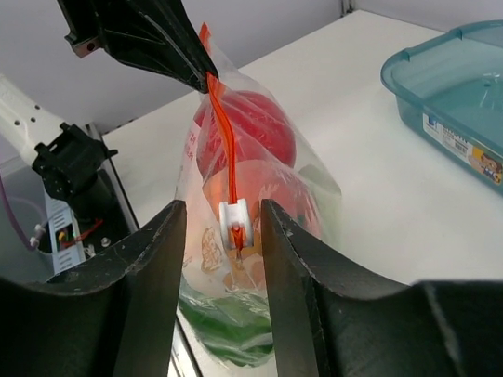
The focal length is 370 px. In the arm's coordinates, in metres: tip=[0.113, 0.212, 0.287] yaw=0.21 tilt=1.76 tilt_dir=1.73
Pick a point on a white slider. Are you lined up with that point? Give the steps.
White slider: at (236, 220)
Going straight down, the gripper lands at: (226, 219)
Error right in the image ≈ 0.004 m
Error up in the image ≈ -0.001 m
Image right, in the arm's axes = (cos(yaw), sin(yaw)) = (cos(0.21), sin(0.21)) = (0.978, 0.208)
Image up, in the arm's axes = (-sin(yaw), cos(yaw)) = (-0.208, 0.978)
Move = error right × image right + error up × image up = 0.004 × (0.978, 0.208) + (-0.001) × (-0.208, 0.978) = (0.004, 0.000) m
New position = tip + move = (0.113, 0.212) + (0.004, 0.000) = (0.117, 0.212) m
Length of the move = √(0.004² + 0.000²) = 0.004 m
Lined up (within 0.02 m)? 0.004 < 0.02, so yes
